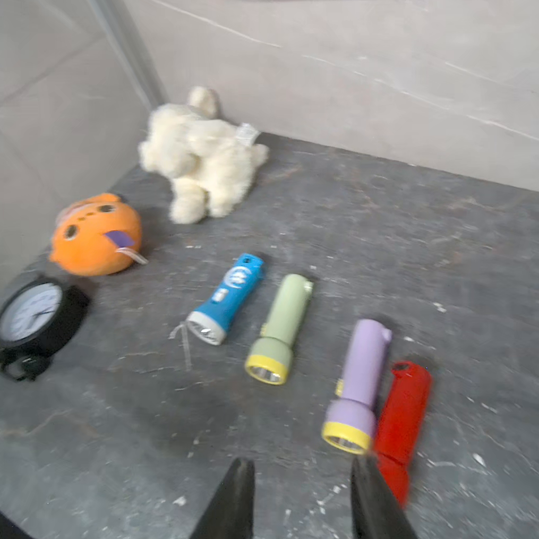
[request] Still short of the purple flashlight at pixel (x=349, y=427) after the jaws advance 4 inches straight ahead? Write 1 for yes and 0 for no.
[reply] 1
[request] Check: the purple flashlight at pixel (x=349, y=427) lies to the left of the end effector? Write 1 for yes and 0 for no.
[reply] 0
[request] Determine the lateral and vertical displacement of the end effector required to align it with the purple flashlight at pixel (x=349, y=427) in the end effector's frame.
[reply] right 1.4 inches, then down 6.8 inches
